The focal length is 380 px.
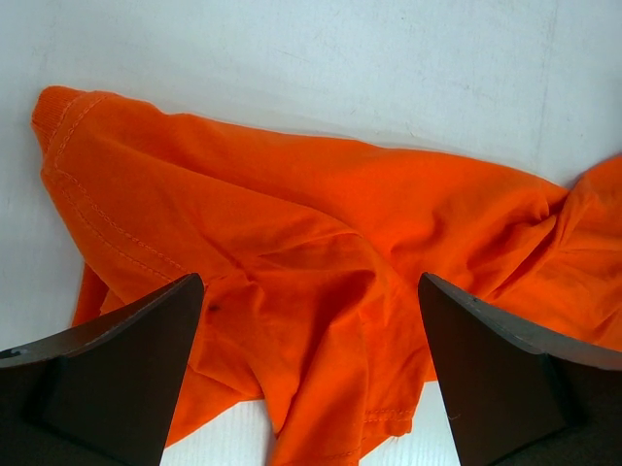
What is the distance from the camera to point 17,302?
18.8 centimetres

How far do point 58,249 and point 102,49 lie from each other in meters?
0.10

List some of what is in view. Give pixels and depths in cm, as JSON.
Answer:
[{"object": "orange shirt", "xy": [321, 262], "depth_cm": 19.6}]

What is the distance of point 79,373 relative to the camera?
0.08m

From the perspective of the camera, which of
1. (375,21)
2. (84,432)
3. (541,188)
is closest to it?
(84,432)

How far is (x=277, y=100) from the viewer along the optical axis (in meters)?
0.23

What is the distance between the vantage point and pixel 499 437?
0.08 metres

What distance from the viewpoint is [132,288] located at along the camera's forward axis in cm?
18.0

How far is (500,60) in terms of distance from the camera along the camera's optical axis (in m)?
0.30

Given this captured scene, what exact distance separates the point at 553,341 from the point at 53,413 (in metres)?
0.10

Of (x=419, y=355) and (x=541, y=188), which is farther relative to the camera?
(x=541, y=188)

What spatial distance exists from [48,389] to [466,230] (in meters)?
0.28

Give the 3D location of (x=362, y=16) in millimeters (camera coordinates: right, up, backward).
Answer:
(65, 158, -249)

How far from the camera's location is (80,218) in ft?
0.57

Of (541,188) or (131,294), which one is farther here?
(541,188)

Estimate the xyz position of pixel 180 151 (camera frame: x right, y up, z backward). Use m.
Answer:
(-0.043, 0.047, -0.188)

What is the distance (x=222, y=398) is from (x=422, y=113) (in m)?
0.24

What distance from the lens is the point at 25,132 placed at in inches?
7.33
